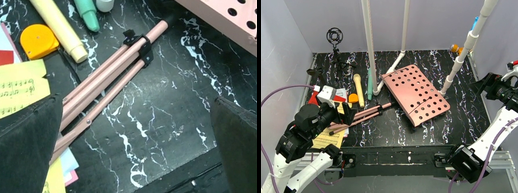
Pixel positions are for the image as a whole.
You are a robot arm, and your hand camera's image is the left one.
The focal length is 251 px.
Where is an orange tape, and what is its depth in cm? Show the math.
Position in the image: (39, 40)
Opposite edges: (22, 49), (53, 32)
Apparent size = sqrt((53 - 22)^2 + (49 - 32)^2) = 35 px
Physical size ≈ 5.8 cm
Depth = focal length * physical size / apparent size = 251 * 5.8 / 35 = 41.6 cm
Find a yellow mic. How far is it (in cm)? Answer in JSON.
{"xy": [46, 7], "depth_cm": 44.1}
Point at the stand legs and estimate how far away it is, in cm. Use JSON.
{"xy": [109, 76], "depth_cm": 41.9}
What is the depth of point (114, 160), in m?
0.41
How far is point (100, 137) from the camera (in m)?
0.42
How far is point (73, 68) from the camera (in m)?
0.45
